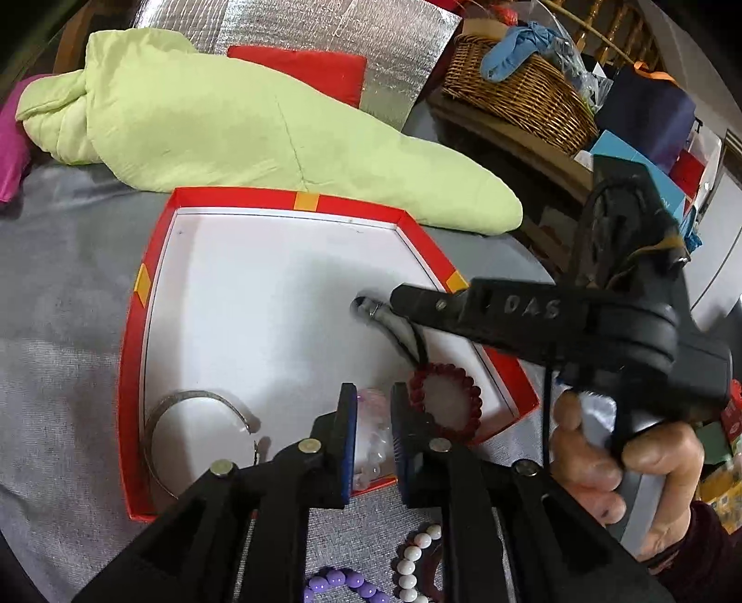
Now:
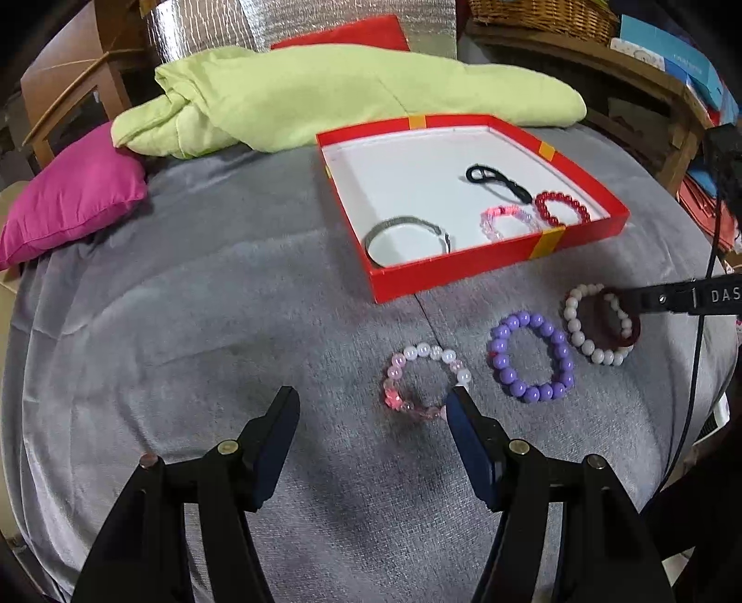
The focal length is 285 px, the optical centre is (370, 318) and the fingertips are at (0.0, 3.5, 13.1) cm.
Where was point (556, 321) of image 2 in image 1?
[384, 577]
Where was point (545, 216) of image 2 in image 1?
[417, 411]
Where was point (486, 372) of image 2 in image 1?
out of view
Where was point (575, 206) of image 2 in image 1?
[466, 385]
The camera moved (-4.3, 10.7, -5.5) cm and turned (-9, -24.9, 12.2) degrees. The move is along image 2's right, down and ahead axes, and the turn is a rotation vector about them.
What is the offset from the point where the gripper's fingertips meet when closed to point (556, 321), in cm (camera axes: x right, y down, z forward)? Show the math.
Same point in image 1: (384, 577)
Lens distortion: too large to triangulate
Depth by eye ≈ 16.2 cm
Right of the camera ≈ 12.4 cm
Down from the camera ≈ 0.2 cm
Offset = (right, down, depth) - fingertips = (12.4, 0.2, 16.2) - (0.0, 3.5, 13.1) = (12.4, -3.3, 3.1) cm
Would the fingertips close on that exact spot? no
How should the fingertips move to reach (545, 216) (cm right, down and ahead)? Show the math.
Same point in image 1: (417, 411)
Lens distortion: too large to triangulate
Depth by eye ≈ 20.4 cm
Right of the camera ≈ 15.3 cm
Down from the camera ≈ -8.9 cm
Offset = (right, down, depth) - fingertips = (15.3, -8.9, 20.4) - (0.0, 3.5, 13.1) = (15.3, -12.4, 7.3) cm
Would the fingertips close on that exact spot? no
